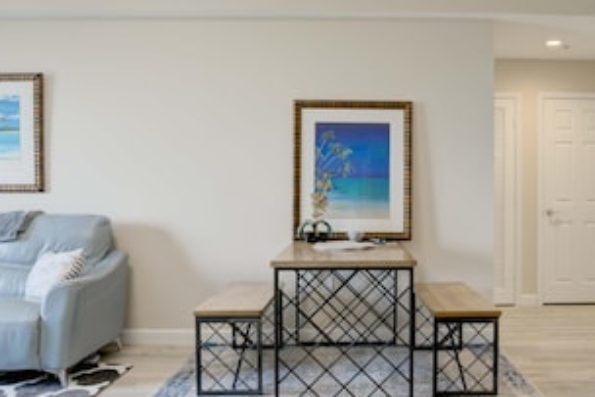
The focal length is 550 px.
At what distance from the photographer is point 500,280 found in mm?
5118

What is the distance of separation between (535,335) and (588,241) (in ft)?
4.93

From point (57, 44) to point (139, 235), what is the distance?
1520 millimetres

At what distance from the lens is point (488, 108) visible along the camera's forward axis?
3901mm

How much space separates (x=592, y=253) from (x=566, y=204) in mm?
539

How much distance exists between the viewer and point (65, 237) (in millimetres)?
4078

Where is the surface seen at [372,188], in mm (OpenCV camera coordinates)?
(577, -74, 4017)

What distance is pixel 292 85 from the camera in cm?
410

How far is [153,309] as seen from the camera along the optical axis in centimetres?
430

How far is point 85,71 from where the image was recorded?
4.31 metres

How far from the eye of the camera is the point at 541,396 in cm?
287

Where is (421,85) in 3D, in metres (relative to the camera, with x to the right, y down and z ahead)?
(0.94, -0.84, 3.97)

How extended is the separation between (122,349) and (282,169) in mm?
1721

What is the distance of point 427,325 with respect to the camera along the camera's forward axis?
3.98 m

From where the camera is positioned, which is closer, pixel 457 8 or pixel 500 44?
pixel 457 8

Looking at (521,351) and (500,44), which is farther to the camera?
(500,44)

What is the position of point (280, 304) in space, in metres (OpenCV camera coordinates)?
(-0.08, 0.69, 3.70)

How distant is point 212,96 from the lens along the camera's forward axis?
4.18 metres

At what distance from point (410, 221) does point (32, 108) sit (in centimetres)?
287

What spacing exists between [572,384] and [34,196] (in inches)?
154
